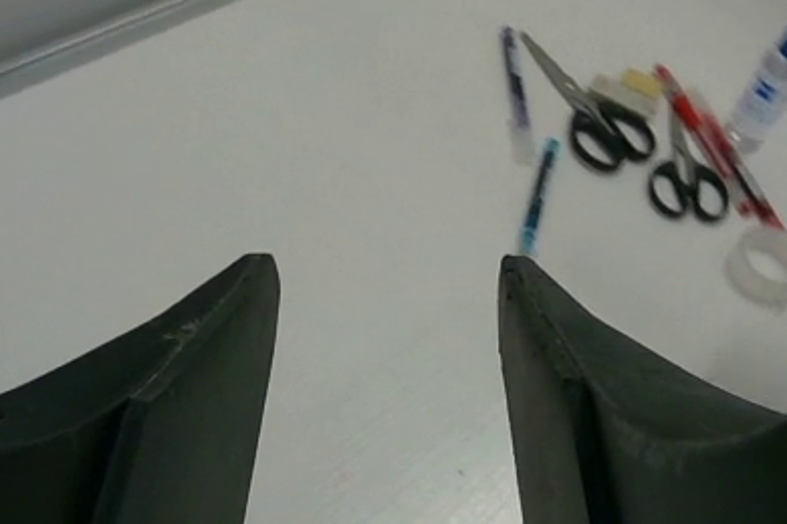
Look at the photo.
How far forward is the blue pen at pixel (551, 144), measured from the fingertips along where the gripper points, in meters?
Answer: 0.309 meters
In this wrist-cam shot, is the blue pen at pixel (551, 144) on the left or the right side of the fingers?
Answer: right
